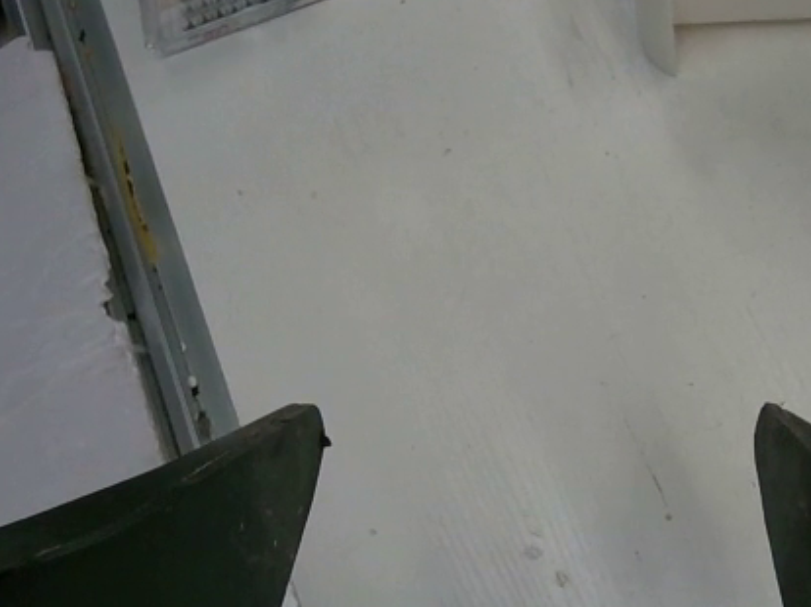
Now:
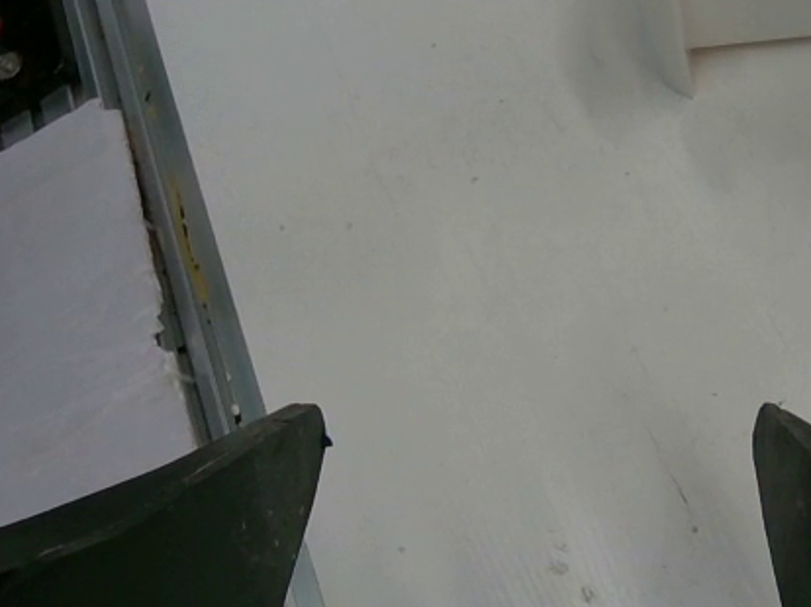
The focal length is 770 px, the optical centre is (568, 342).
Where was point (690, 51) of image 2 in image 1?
[676, 29]
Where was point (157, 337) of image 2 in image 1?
[106, 306]
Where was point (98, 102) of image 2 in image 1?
[27, 41]
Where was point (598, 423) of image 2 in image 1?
[574, 410]
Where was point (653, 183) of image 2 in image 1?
[633, 164]
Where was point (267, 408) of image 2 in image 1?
[232, 388]
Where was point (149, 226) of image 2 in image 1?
[91, 182]
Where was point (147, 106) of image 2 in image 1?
[82, 47]
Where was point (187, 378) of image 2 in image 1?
[139, 349]
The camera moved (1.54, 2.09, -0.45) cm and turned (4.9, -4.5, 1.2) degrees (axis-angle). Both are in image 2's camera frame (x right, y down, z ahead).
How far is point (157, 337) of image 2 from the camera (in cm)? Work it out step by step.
Match in image 1: (106, 306)
Lens distortion: small
Without the rotation = (106, 306) rotated by (-4.9, 4.5, -1.2) degrees = (185, 381)
Parallax in y = 381 - 337 = 44 px
Pixels from centre = 381 - 342 = 39 px
Depth = (focal length × move down - pixels from centre × move ahead) / parallax = (770 × 2.09 - 39 × (-0.45)) / 44 = (1609.3 - (-17.55)) / 44 = 1626.85 / 44 = 37.0 cm
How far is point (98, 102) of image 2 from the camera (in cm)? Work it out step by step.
Match in image 1: (27, 41)
Lens distortion: too large to triangulate
Depth by eye ≈ 43.8 cm
